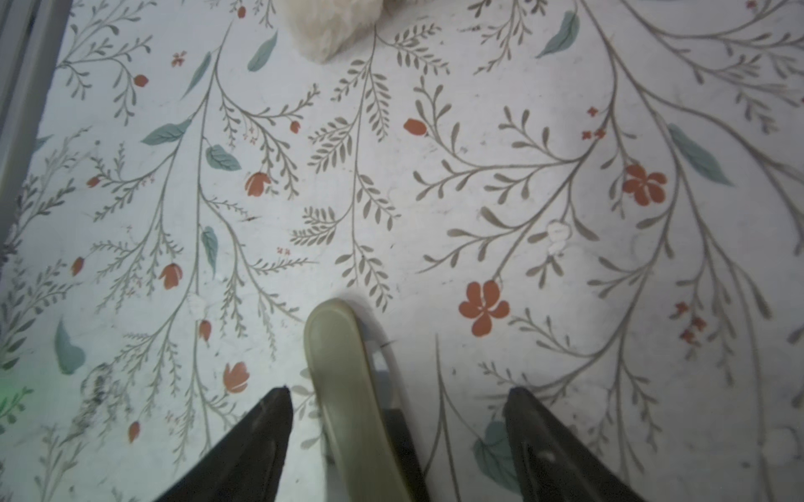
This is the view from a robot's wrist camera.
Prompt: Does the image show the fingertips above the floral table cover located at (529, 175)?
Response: no

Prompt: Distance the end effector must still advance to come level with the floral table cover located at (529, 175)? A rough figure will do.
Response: ~5 centimetres

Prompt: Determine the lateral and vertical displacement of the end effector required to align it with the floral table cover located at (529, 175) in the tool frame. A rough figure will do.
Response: right: 5 centimetres / up: 6 centimetres

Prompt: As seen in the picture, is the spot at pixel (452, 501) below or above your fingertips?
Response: below

